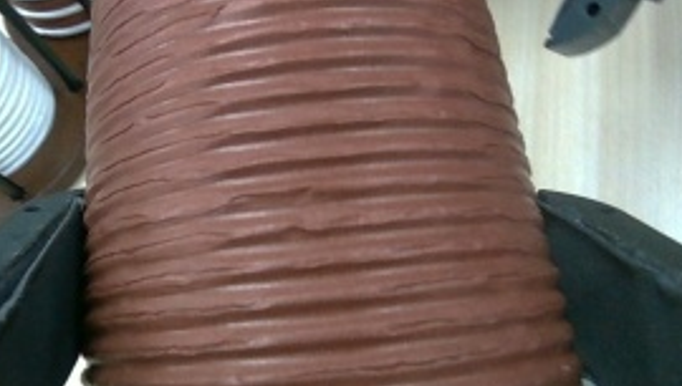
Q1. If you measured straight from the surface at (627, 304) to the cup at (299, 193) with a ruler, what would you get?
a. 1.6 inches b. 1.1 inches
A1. a.

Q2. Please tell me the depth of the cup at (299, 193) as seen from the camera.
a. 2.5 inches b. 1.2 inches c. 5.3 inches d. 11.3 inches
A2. a.

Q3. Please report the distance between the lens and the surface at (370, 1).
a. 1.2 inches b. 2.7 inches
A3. b.

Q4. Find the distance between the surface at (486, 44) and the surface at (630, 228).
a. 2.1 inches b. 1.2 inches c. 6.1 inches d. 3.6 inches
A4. b.

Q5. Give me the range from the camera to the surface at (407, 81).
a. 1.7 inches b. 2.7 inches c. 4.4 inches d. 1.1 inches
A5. b.

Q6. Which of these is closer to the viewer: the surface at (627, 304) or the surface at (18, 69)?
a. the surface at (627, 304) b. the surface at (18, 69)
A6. a.

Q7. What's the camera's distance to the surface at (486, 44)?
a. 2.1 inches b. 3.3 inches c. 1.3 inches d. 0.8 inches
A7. b.

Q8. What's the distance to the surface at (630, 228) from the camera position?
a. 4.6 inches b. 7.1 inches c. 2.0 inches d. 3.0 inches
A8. d.

